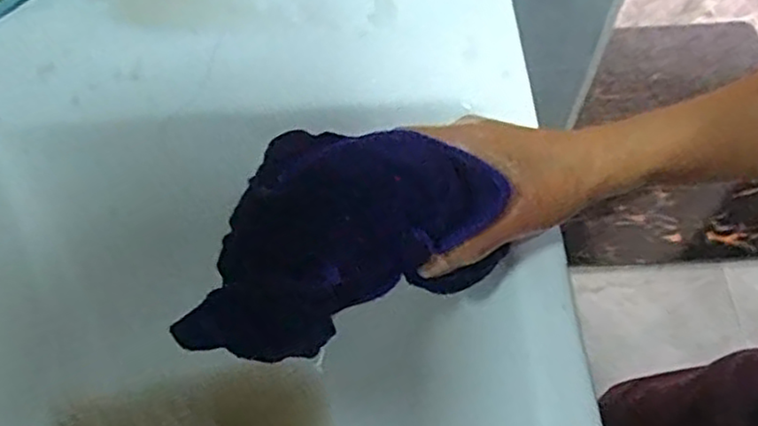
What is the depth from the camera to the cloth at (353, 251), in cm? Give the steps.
Edges: (172, 334), (511, 189)
Actual size across the view ~ 19.3 cm
Size in the image = sqrt((511 - 172)**2 + (334 - 189)**2) = 369 px
Focal length ~ 700 px
Depth = focal length * actual size / size in the image = 700 * 19.3 / 369 = 36.6 cm
